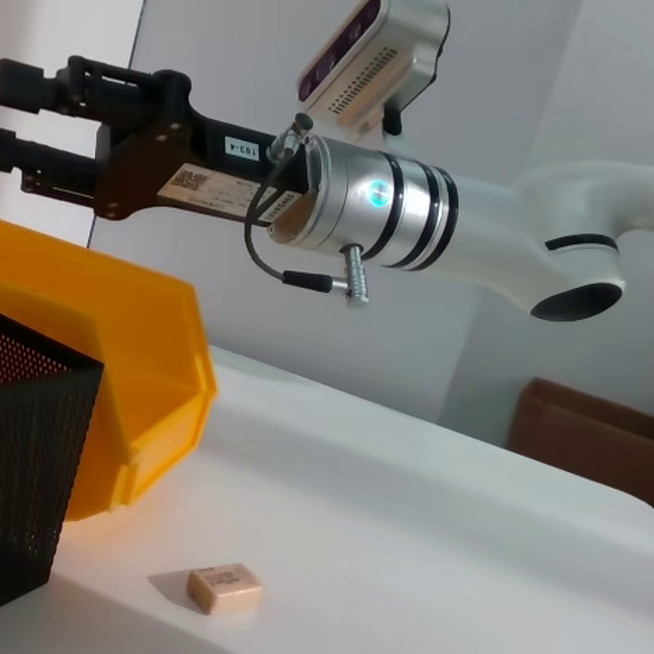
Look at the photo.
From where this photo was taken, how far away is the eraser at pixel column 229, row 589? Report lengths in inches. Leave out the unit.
16.0
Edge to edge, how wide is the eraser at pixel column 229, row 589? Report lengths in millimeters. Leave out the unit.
23
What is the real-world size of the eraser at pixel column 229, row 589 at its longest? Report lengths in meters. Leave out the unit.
0.034
